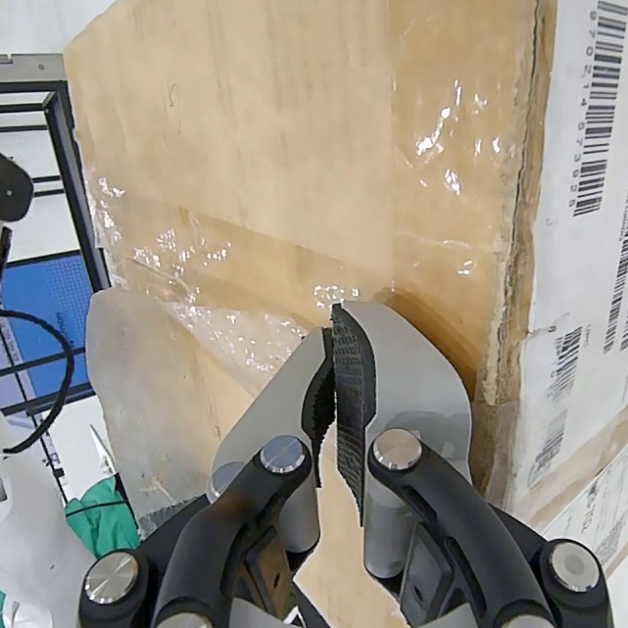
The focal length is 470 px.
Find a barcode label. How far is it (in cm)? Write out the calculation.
Position in the image: (608, 19)
Edge pixels: (590, 211), (610, 2)
Size in pixels = sqrt((610 - 590)^2 + (211 - 2)^2) = 210 px
Actual size: about 3.3 cm
Distance from the camera = focal length * actual size / size in pixels = 470 * 3.3 / 210 = 7.4 cm
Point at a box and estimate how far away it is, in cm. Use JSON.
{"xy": [469, 76], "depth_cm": 7.1}
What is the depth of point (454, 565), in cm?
6.8
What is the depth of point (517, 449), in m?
0.097
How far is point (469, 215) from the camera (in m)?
0.079
